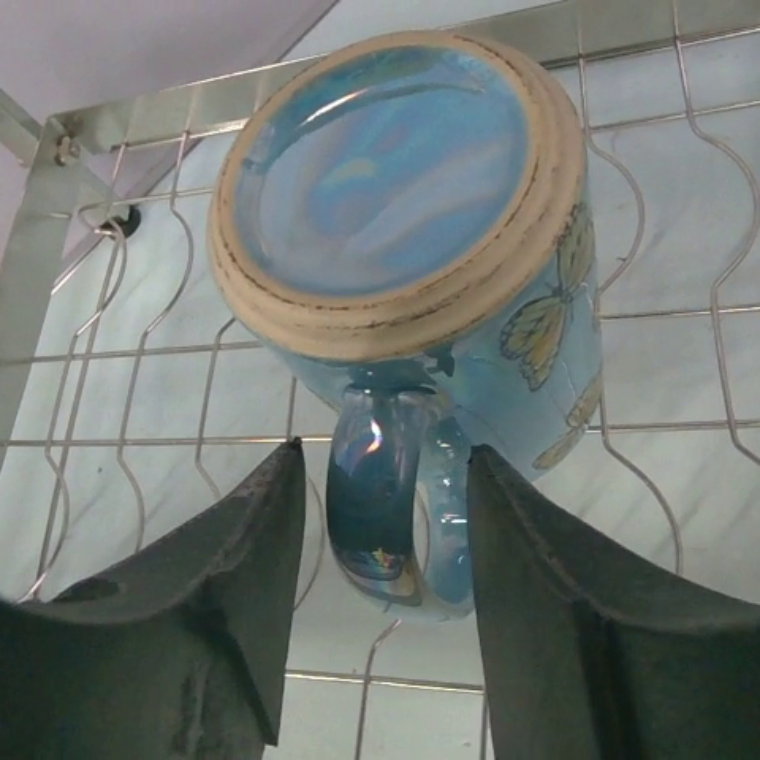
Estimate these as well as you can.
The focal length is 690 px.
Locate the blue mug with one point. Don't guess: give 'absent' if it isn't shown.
x=396, y=190
